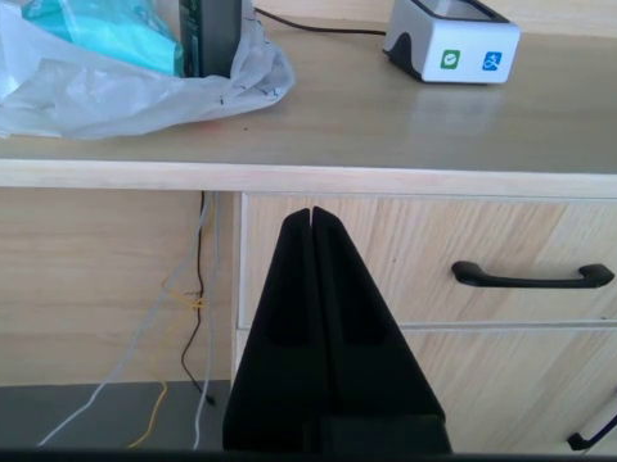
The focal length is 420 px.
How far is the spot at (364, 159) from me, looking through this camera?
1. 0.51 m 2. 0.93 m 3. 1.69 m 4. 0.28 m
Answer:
4.
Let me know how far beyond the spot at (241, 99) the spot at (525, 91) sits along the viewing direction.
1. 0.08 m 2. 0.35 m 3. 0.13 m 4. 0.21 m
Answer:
3.
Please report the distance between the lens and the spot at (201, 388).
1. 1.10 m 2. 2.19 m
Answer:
1.
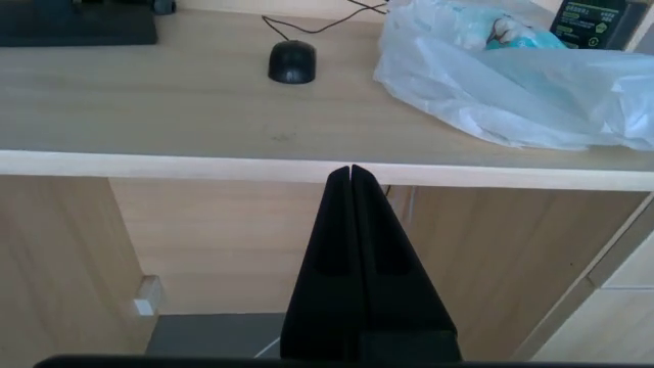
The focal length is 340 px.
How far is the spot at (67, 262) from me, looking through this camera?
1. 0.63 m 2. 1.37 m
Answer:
1.
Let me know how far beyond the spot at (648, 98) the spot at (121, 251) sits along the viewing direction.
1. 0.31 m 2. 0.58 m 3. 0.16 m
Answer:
2.
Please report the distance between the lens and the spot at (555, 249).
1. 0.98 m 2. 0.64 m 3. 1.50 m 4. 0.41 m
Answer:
4.
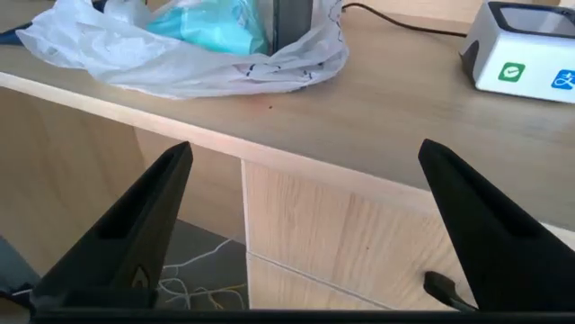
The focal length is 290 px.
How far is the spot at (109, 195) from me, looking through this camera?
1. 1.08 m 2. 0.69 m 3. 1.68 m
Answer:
1.
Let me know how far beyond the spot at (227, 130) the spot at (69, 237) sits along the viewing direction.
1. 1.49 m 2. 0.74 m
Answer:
2.
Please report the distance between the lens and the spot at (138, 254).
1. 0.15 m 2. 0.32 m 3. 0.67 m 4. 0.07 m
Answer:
4.
